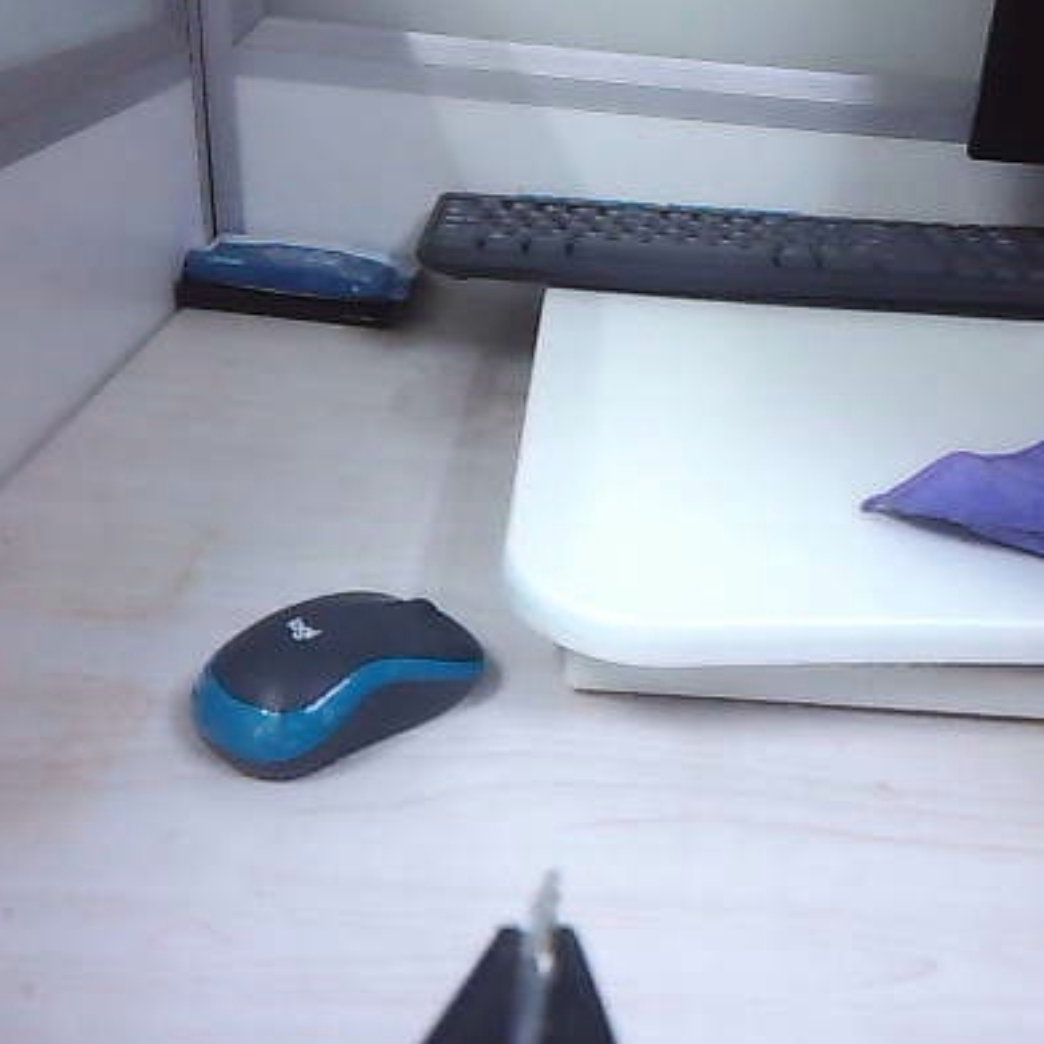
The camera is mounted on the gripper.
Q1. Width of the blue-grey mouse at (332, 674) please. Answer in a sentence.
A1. Edge to edge, the blue-grey mouse at (332, 674) spans 4.9 cm.

